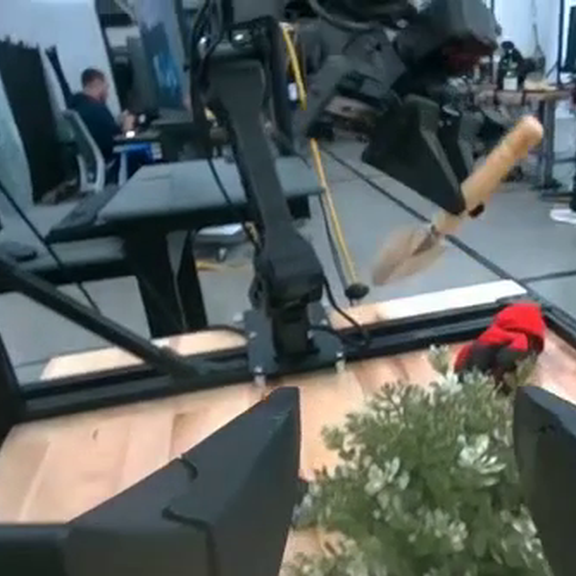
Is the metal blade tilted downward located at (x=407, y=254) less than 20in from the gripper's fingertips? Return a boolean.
True
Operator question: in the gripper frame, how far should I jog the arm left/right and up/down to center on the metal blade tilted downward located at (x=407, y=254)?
1.0in right, 1.8in down
